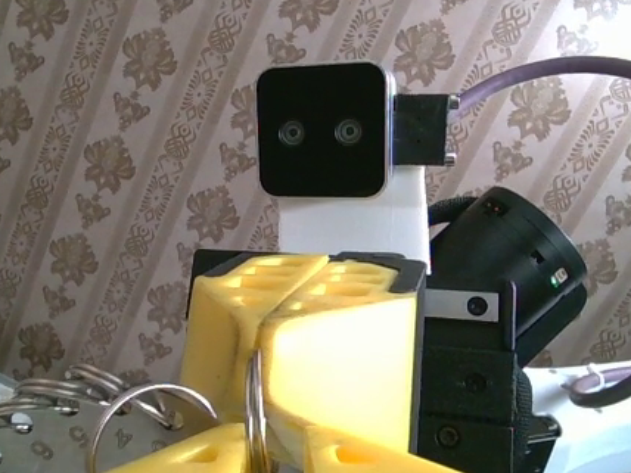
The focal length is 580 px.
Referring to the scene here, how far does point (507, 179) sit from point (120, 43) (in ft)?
1.555

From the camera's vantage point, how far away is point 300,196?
7.46 inches

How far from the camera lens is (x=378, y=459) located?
0.254ft

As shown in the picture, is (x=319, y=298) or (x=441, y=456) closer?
(x=319, y=298)

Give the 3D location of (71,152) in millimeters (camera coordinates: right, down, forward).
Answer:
(-300, -104, 685)

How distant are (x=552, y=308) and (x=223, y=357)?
7.71 inches

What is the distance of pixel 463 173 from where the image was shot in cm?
67.2

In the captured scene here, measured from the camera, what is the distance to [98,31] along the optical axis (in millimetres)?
652

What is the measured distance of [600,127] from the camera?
0.656 meters

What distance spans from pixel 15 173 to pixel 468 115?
0.552m

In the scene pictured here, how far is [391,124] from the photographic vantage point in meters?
0.181

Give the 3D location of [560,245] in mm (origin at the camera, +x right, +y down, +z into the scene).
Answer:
(99, 4, 240)

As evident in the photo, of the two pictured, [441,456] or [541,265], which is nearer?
[441,456]

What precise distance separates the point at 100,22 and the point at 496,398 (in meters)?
0.641

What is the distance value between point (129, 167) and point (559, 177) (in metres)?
0.502

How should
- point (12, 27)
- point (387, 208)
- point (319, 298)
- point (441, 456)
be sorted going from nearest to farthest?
point (319, 298), point (441, 456), point (387, 208), point (12, 27)

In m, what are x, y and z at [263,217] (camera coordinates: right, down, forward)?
(-0.064, -0.023, 0.692)

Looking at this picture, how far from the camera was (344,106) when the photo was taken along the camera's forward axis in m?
0.181

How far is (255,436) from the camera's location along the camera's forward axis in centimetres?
9.0

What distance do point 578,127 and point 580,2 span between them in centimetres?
13.1

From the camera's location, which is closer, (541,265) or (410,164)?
(410,164)

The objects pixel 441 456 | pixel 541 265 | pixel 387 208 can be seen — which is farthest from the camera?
pixel 541 265

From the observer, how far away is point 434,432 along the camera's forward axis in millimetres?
167
